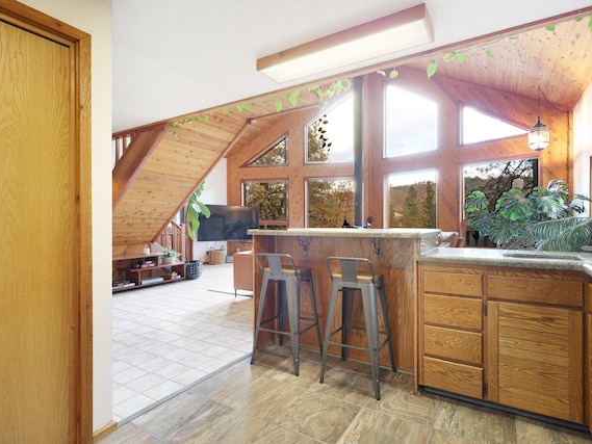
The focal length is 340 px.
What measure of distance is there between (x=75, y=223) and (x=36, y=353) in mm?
611

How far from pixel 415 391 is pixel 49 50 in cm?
281

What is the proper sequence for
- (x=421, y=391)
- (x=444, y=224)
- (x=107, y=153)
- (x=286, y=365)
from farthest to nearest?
(x=444, y=224) > (x=286, y=365) > (x=421, y=391) > (x=107, y=153)

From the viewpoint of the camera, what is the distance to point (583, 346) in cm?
174

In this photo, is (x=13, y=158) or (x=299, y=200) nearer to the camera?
(x=13, y=158)

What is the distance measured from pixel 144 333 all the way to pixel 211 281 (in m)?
3.08

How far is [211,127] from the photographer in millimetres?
4892

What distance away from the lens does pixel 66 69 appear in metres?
1.69

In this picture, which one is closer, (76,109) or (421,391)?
(76,109)

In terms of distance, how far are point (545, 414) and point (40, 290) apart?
268 centimetres

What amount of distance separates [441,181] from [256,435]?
5.96m

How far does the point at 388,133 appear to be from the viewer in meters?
7.42

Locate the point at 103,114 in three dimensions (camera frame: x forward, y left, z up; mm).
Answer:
(1827, 1008, 563)

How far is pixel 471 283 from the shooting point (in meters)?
2.04

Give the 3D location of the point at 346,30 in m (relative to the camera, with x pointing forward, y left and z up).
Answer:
(1.92, -0.29, 1.09)

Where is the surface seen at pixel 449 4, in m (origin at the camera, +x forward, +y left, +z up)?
(1.66, -0.77, 1.08)

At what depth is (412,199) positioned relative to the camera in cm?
706

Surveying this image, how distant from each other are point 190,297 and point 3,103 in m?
4.18

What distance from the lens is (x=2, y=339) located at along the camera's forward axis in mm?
1494

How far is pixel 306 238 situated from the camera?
9.95 feet

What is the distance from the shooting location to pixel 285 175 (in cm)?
901

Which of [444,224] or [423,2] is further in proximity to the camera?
[444,224]

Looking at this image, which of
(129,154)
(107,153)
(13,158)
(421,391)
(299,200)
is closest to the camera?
(13,158)
